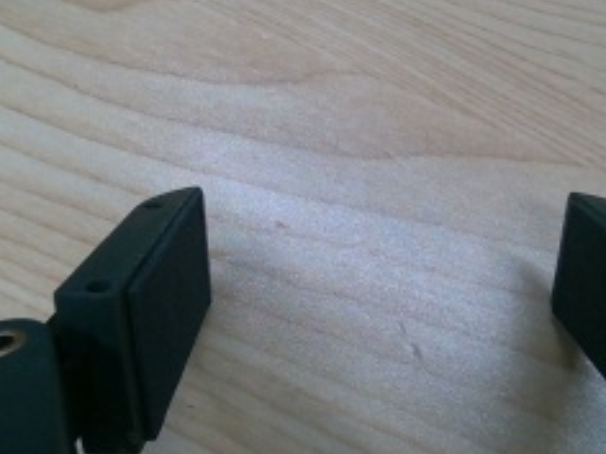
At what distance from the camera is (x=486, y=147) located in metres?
0.12

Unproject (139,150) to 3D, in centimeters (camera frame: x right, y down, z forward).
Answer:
(-3.6, -1.7, 12.4)

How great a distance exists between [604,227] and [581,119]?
0.184ft

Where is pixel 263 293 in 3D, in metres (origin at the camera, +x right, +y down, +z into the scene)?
(-0.007, 0.013, 0.108)

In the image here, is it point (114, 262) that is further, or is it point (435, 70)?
point (435, 70)

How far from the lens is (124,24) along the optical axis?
14.2 centimetres

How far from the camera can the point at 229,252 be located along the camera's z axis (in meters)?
0.11

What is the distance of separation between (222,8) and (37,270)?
0.256ft

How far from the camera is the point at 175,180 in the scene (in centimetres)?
12.1

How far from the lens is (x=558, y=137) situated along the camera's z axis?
121mm

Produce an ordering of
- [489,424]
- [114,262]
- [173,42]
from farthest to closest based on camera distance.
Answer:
1. [173,42]
2. [489,424]
3. [114,262]

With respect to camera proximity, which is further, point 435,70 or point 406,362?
point 435,70

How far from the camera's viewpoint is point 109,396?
68 mm

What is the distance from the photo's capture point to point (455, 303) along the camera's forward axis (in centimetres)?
10.5

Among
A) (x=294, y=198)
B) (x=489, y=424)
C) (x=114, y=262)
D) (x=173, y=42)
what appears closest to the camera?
(x=114, y=262)

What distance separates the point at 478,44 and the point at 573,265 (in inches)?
2.81

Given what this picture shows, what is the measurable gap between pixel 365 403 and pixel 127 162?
7.1 cm

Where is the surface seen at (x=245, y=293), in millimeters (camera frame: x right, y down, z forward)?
(-11, 13, 108)

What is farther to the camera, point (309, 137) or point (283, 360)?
point (309, 137)

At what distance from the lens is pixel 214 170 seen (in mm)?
121

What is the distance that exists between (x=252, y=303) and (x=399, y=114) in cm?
5.4

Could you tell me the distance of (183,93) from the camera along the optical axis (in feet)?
0.43
